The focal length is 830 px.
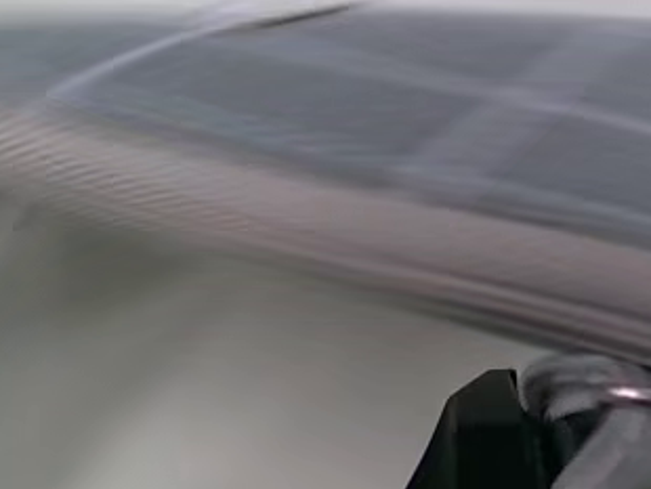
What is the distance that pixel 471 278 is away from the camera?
7.6 centimetres

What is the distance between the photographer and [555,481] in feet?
0.21

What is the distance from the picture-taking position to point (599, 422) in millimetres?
67

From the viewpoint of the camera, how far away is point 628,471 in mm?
63

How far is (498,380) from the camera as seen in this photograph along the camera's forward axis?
0.07 m
